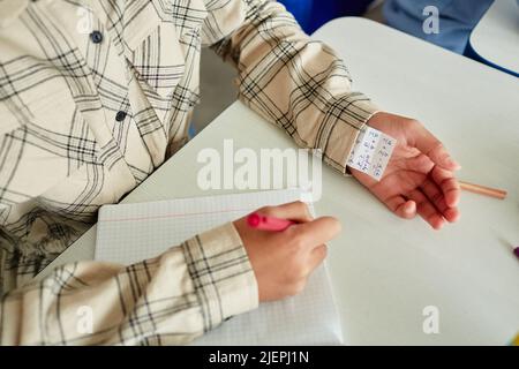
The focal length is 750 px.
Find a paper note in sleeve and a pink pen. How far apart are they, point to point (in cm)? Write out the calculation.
Paper note in sleeve: pixel (371, 152), depth ≈ 75.2 cm
Pink pen: pixel (268, 223), depth ≈ 63.9 cm
Offset in the image plane ≈ 12.3 cm
Depth offset = 75.2 - 63.9 = 11.3 cm
Straight-line distance = √(offset in the image plane² + depth offset²) = √(12.3² + 11.3²) = 16.7 cm
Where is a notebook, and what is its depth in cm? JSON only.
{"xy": [198, 219], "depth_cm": 71.3}
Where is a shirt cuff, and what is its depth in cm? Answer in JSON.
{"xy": [220, 275], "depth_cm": 63.8}
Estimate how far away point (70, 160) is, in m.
0.721
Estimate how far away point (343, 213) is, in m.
0.725
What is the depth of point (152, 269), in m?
0.644
